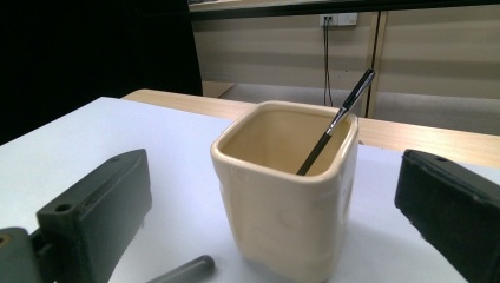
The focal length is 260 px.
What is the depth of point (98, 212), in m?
0.060
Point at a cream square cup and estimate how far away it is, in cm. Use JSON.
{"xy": [287, 209], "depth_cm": 14.4}
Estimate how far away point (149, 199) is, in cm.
8.8
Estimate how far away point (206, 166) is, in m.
0.324
